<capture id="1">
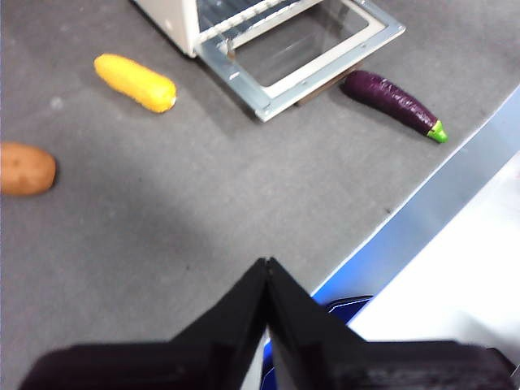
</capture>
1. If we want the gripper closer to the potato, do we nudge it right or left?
left
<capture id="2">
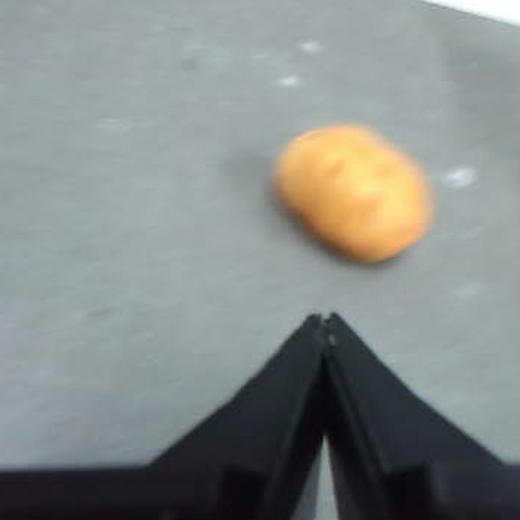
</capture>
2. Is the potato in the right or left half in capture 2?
right
